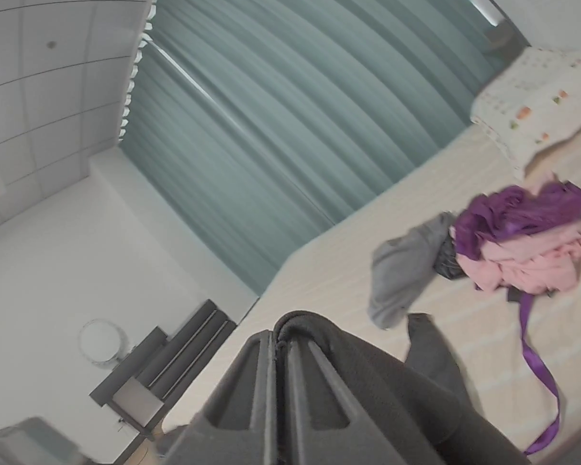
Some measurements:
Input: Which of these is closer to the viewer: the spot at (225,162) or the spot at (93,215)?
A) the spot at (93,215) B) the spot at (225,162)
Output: B
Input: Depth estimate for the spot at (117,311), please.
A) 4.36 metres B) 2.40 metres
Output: B
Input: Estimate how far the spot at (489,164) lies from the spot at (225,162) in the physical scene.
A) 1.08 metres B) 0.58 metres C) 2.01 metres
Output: C
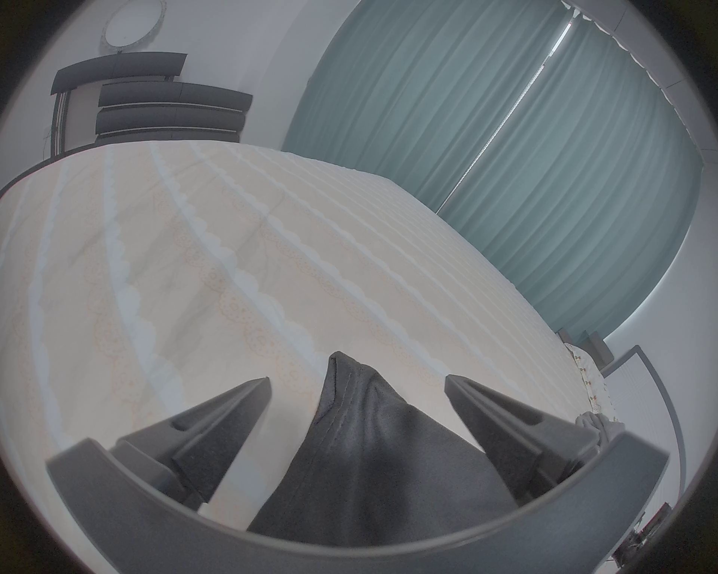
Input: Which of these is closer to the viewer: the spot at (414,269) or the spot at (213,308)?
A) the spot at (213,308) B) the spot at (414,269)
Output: A
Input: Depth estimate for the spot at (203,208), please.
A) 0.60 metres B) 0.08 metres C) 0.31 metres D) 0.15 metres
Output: D
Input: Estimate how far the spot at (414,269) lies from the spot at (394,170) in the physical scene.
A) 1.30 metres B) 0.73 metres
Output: A
